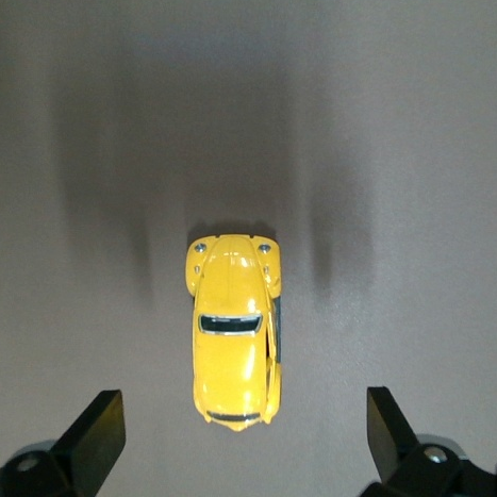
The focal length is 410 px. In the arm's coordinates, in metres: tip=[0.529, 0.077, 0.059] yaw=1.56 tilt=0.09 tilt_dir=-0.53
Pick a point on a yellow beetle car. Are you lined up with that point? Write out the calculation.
Yellow beetle car: pixel (234, 328)
Going straight down, the gripper lands at: (250, 371)
Offset right in the image: about -0.007 m
Offset up in the image: about 0.020 m
Image right, in the arm's axes = (cos(yaw), sin(yaw)) = (cos(1.56), sin(1.56)) = (0.011, 1.000)
Image up, in the arm's axes = (-sin(yaw), cos(yaw)) = (-1.000, 0.011)
Move = offset right * image right + offset up * image up = -0.007 * (0.011, 1.000) + 0.020 * (-1.000, 0.011) = (-0.020, -0.007) m
Goal = tip + move = (0.529, 0.077) + (-0.020, -0.007) = (0.509, 0.070) m
Length of the move = sqrt((-0.020)^2 + (-0.007)^2) = 0.021 m
Lined up (within 0.02 m)? 0.021 >= 0.02, so no
